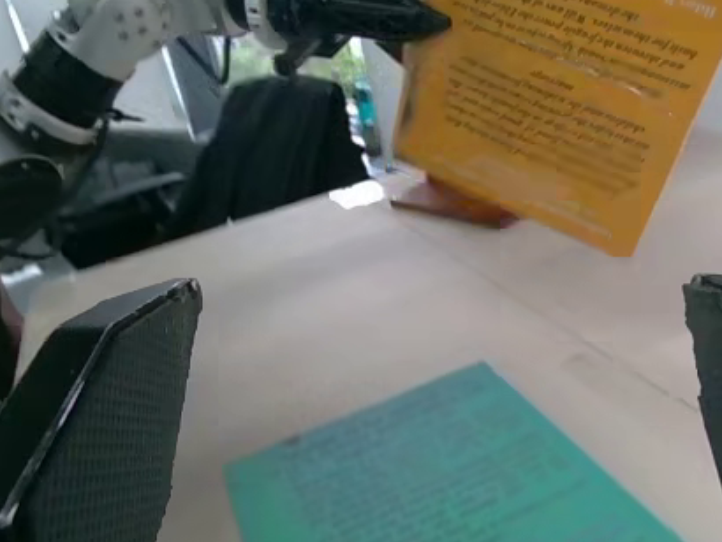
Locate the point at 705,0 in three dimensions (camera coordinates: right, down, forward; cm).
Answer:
(14.1, -11.1, 27.1)

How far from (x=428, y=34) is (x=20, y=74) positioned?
0.26 metres

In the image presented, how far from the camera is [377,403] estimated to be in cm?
38.8

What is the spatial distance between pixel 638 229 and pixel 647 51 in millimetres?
92

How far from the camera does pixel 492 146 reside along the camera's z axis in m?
0.38

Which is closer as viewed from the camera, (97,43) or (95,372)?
(95,372)

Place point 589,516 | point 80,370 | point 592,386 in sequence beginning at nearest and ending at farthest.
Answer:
point 80,370 → point 589,516 → point 592,386

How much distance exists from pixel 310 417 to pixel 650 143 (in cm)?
25.0

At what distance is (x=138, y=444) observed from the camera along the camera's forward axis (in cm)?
7.8

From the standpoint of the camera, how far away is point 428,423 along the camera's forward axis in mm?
368

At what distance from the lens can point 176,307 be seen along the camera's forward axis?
0.10m

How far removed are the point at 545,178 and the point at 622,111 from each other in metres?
0.06

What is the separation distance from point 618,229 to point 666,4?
0.12 m

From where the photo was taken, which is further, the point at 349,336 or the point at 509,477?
the point at 349,336

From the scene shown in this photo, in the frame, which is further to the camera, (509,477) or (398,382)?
(398,382)

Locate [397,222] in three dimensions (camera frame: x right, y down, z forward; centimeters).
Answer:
(3.6, -4.8, 67.9)

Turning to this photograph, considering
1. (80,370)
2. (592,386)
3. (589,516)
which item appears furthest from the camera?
(592,386)

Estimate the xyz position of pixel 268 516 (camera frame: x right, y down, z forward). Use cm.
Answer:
(-4.3, 11.6, 33.5)

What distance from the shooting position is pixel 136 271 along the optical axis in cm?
70.8

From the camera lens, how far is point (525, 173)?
0.37 m

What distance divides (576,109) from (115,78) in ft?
0.92

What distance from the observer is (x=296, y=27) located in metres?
0.40

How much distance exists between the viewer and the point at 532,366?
413 mm
